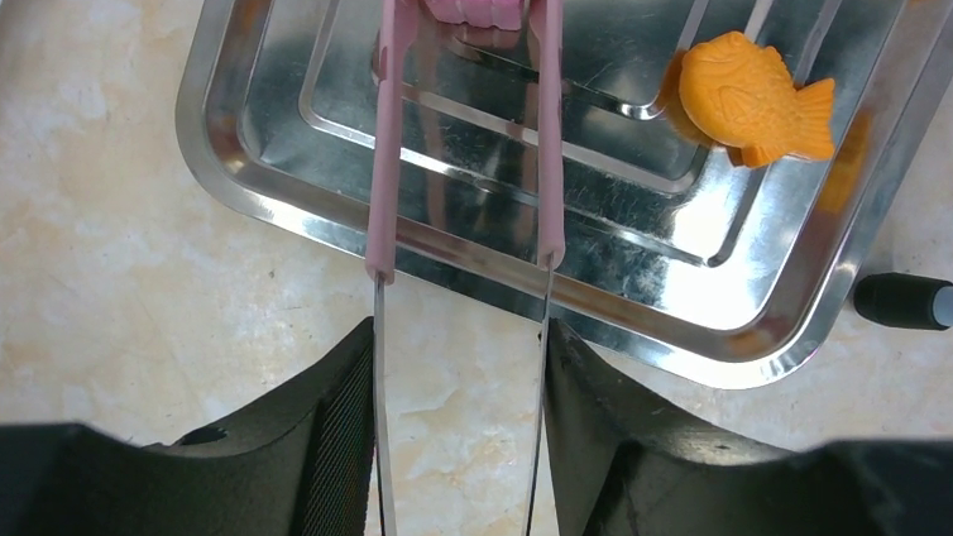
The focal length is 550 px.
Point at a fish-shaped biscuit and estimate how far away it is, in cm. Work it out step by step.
Position in the image: (760, 116)
Edge pixels: (736, 147), (781, 61)
Apparent size = √((781 - 736)² + (147 - 61)²) = 97 px
Actual size ≈ 3.3 cm
Depth = focal length · actual size / apparent size = 550 · 3.3 / 97 = 18.7 cm
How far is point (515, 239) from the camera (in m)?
0.21
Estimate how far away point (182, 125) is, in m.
0.21
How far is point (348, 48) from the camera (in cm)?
20.9
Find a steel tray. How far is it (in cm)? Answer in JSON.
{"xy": [719, 248], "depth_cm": 20.9}
